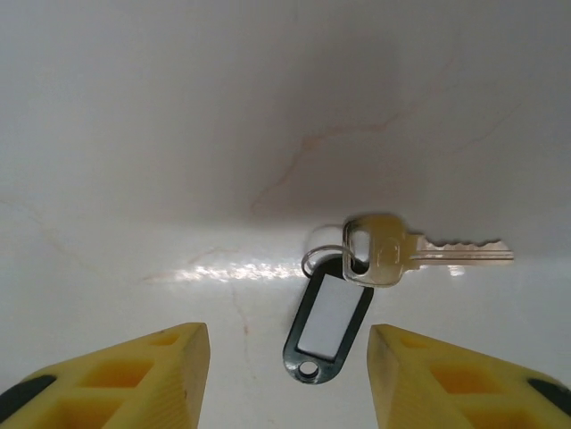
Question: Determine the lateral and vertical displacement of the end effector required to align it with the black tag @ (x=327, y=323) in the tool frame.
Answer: 1.5 centimetres right / 2.2 centimetres down

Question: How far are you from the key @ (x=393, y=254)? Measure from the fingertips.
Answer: 4.6 centimetres

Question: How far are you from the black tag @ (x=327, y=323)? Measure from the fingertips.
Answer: 3.9 centimetres

